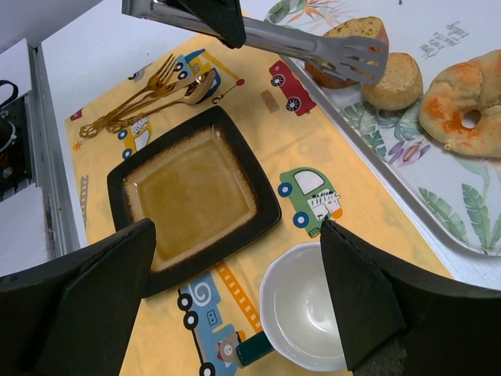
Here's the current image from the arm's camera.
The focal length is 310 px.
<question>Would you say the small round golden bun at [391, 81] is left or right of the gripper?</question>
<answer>Right</answer>
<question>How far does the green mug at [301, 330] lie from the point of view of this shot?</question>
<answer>22 cm</answer>
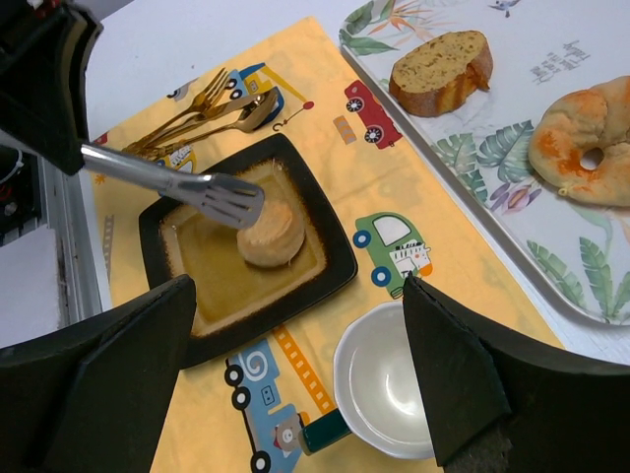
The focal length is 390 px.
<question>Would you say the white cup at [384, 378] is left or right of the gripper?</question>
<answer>Right</answer>
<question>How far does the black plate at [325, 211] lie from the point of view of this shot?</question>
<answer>37 cm</answer>
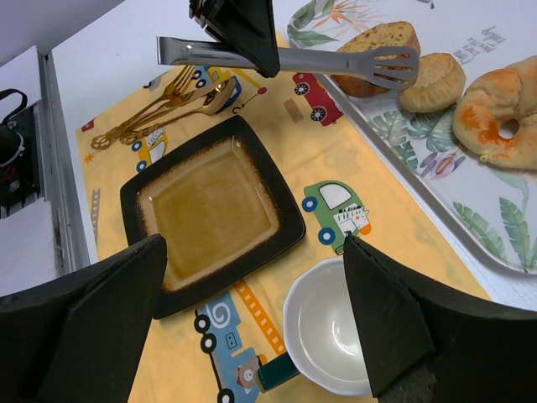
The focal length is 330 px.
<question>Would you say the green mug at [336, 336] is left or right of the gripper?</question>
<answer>Right</answer>
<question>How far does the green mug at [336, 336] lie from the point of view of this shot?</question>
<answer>24 cm</answer>
